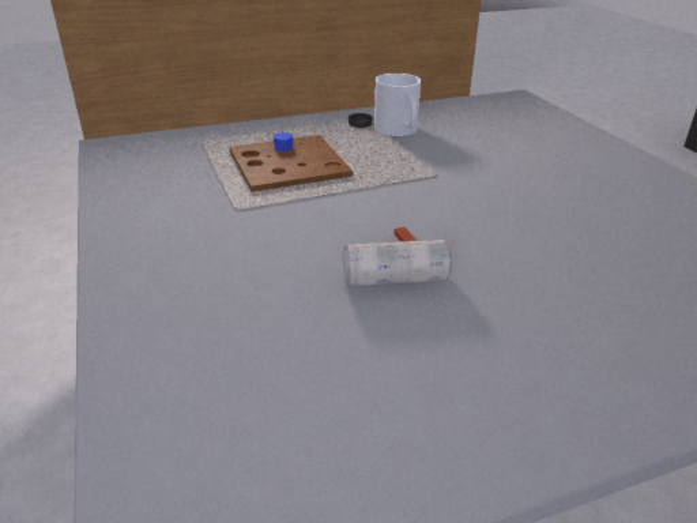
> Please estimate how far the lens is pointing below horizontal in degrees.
33
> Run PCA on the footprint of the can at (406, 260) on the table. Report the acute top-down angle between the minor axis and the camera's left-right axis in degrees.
83
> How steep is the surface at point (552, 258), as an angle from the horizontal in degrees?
0
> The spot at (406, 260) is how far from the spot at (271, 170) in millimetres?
383
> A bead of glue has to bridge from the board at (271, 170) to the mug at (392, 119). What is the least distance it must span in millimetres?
123
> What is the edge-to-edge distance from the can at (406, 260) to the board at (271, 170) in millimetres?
264
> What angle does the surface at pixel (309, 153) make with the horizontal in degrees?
0
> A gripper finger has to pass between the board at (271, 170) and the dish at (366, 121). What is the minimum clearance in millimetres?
96
